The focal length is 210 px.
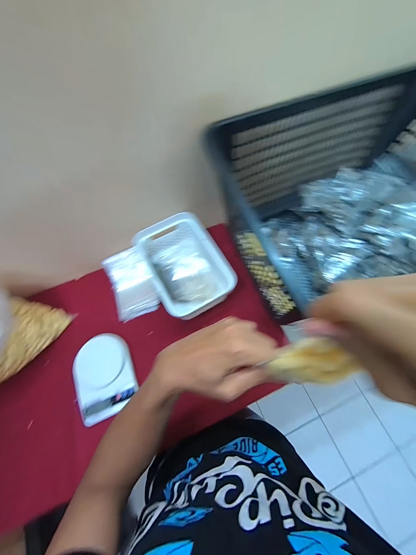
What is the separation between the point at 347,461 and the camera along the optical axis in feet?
3.69

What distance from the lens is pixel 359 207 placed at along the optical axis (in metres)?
0.54

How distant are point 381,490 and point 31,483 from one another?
59.61 inches

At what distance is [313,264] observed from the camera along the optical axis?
1.915ft

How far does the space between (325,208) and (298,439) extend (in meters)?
1.31

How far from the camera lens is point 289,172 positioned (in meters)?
0.56

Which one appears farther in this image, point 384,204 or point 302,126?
point 384,204

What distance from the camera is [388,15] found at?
1186 millimetres

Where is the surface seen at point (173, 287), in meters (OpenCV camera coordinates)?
(-0.095, 0.027, 0.579)

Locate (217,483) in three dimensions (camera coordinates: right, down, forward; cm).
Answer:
(1.2, 26.2, 26.7)

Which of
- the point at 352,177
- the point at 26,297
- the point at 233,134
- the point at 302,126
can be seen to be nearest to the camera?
the point at 233,134

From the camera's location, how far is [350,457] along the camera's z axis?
112.9cm

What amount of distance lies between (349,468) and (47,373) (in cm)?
150.5

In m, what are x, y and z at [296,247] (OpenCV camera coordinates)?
(0.255, -0.085, 0.604)

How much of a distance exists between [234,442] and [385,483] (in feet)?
4.27

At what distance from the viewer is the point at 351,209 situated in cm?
54.2

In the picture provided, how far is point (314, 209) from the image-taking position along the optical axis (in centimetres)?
57.4

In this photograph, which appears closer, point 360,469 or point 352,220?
point 352,220

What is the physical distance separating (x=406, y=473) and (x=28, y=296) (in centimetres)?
178.6

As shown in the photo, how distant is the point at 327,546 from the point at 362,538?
5.8cm

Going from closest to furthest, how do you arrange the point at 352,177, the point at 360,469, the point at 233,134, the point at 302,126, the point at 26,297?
the point at 233,134
the point at 302,126
the point at 26,297
the point at 352,177
the point at 360,469

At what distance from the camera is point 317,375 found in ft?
0.55

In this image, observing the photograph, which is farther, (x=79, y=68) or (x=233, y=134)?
(x=79, y=68)
